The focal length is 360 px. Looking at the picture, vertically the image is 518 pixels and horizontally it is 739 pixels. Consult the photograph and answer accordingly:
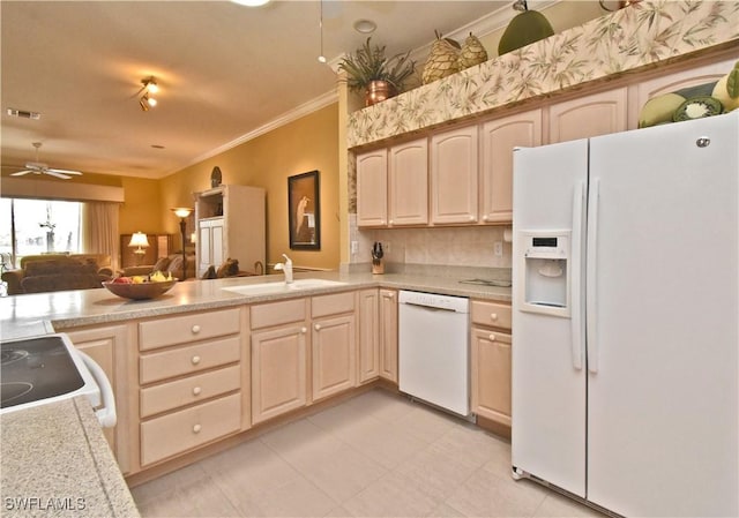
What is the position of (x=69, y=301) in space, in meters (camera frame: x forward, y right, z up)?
(1.90, -1.57, -0.22)

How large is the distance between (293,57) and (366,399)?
9.71 feet

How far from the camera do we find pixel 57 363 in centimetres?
93

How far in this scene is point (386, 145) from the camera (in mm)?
3109

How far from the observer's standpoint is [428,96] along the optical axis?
8.75ft

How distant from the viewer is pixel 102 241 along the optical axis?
26.2 feet

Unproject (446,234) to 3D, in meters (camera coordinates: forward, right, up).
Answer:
(3.01, 0.64, 0.20)

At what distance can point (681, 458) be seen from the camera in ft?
4.48

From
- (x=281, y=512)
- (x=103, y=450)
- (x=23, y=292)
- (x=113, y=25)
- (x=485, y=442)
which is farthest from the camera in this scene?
(x=23, y=292)

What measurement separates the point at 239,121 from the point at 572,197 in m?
4.49

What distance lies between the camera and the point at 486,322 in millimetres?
2170

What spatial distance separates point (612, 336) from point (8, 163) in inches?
382

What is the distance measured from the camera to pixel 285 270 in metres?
2.65

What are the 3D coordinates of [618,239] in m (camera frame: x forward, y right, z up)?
(1.51, 1.04, 0.08)

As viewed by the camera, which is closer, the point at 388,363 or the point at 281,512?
the point at 281,512

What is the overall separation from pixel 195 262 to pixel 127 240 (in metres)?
3.34

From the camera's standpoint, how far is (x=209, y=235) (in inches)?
210

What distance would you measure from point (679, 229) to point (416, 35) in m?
2.40

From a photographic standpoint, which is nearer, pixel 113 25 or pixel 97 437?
pixel 97 437

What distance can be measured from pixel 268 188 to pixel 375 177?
2.43 metres

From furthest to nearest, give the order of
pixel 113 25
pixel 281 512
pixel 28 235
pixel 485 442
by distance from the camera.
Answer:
pixel 28 235 > pixel 113 25 > pixel 485 442 > pixel 281 512

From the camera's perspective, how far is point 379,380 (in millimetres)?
2924

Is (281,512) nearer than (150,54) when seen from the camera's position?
Yes
